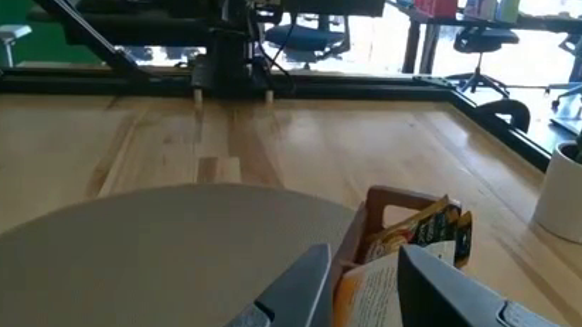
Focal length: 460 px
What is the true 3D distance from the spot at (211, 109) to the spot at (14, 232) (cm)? 32.4 cm
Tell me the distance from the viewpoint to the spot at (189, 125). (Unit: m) 0.589 m
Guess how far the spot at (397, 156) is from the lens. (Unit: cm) 54.2 cm
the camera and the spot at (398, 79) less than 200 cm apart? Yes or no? yes
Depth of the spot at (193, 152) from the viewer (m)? 0.521 m
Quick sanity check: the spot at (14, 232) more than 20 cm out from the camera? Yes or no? yes
